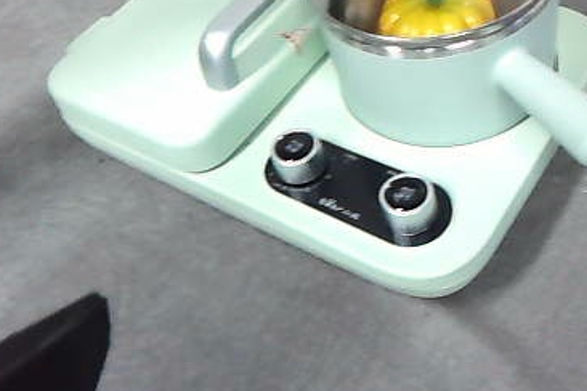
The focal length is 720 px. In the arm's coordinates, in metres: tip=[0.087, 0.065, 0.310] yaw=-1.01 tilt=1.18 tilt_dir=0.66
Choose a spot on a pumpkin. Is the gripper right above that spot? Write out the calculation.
Pumpkin: pixel (438, 7)
Where the gripper would land: below the picture
Gap right in the picture: about 0.004 m
Gap up in the picture: about 0.347 m
Picture right, in the arm's axes = (cos(yaw), sin(yaw)) = (cos(-1.01), sin(-1.01)) = (0.532, -0.847)
Picture up, in the arm's axes = (-sin(yaw), cos(yaw)) = (0.847, 0.532)
Move = gap right * picture right + gap up * picture up = 0.004 * (0.532, -0.847) + 0.347 * (0.847, 0.532) = (0.296, 0.181) m
Target = tip + move = (0.087, 0.065) + (0.296, 0.181) = (0.383, 0.246) m
Distance to move = sqrt(0.296^2 + 0.181^2) = 0.347 m
Lined up (within 0.02 m)? 0.347 >= 0.02, so no
